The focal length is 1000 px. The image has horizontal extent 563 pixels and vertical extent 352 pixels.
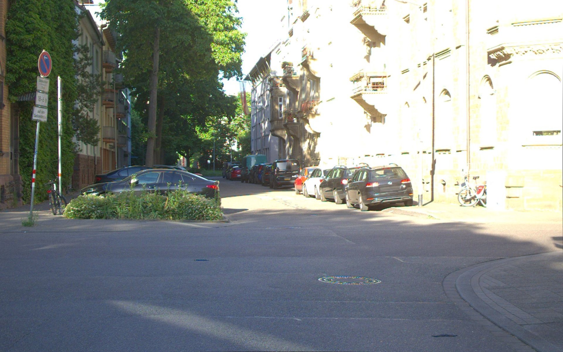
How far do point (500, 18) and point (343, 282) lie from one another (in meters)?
19.3

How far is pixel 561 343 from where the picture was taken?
8304 millimetres

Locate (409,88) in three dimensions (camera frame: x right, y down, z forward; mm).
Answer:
(5561, -3564, 43070)

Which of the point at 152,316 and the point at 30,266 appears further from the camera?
the point at 30,266

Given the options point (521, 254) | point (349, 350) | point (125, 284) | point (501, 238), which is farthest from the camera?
point (501, 238)

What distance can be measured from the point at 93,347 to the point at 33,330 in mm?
1014

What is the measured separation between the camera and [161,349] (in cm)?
779

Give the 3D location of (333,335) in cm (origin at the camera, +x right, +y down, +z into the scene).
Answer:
(46, 138, 857)

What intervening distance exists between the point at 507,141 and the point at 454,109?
6.08 metres

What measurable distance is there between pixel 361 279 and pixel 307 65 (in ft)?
210

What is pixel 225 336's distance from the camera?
332 inches

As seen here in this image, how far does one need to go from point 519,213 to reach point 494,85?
5498mm

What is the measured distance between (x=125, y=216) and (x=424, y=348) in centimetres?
1937

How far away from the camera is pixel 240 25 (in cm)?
4791

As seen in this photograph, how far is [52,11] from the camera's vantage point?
3730cm

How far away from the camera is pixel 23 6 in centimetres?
3144

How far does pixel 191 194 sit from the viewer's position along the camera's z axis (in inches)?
1089

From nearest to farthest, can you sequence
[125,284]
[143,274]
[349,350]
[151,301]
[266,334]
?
[349,350] → [266,334] → [151,301] → [125,284] → [143,274]

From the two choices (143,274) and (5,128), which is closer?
(143,274)

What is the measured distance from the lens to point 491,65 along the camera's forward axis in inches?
1246

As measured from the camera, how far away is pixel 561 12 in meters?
28.0

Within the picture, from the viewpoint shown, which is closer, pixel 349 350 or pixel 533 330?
pixel 349 350

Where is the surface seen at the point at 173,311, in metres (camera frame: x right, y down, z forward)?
(-1.04, 1.35, 9.77)
